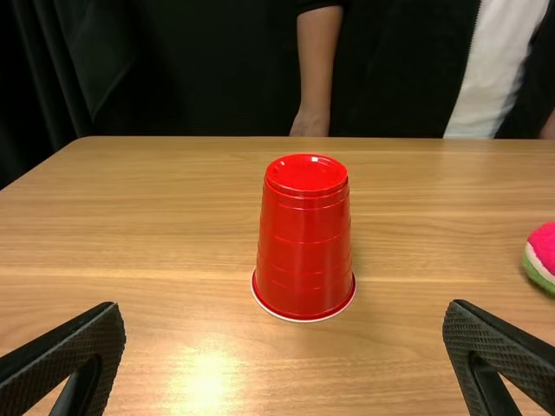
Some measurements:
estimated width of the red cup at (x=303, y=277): 3 inches
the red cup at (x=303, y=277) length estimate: 5 inches
